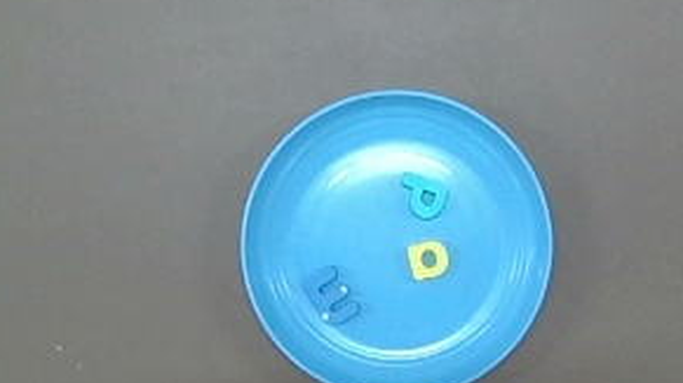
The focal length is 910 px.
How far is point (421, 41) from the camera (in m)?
0.599
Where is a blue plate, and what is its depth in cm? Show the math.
Location: (397, 219)
Opposite edges: (242, 246), (552, 246)
Size in pixels = 552 − 242 = 310 px
True size ≈ 19.7 cm
Distance from the camera = focal length × true size ÷ size in pixels = 910 × 19.7 ÷ 310 = 57.8 cm
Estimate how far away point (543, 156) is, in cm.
60.2
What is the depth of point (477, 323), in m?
0.597
